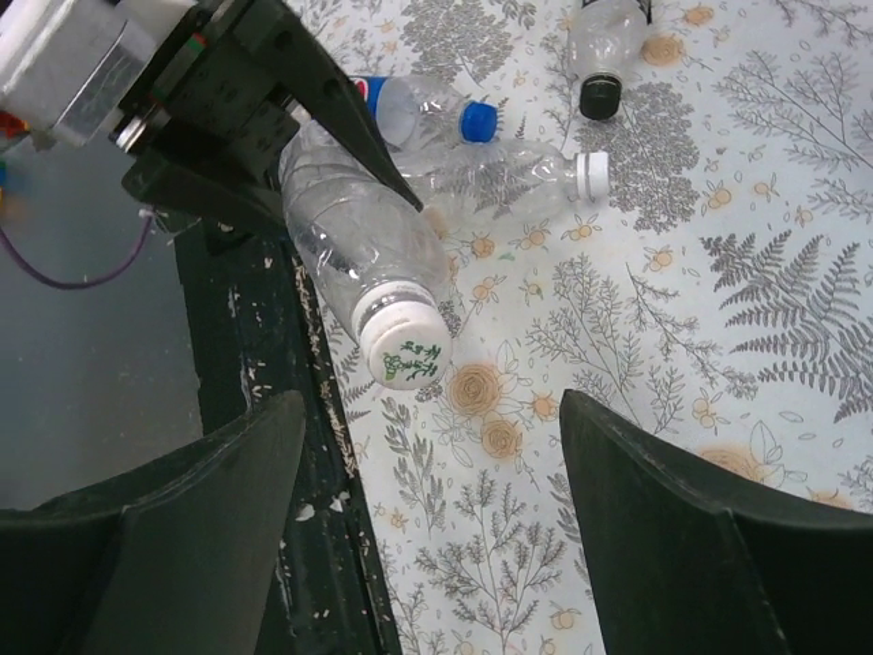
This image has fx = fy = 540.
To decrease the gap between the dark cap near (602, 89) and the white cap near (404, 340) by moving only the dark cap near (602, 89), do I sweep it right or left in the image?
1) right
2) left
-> 2
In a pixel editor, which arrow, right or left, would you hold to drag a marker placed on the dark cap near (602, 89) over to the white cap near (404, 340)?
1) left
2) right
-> 1
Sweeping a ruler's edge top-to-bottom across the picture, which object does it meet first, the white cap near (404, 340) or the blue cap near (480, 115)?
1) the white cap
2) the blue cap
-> 2
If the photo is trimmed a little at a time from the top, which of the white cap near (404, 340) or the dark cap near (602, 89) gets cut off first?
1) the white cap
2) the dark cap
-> 2
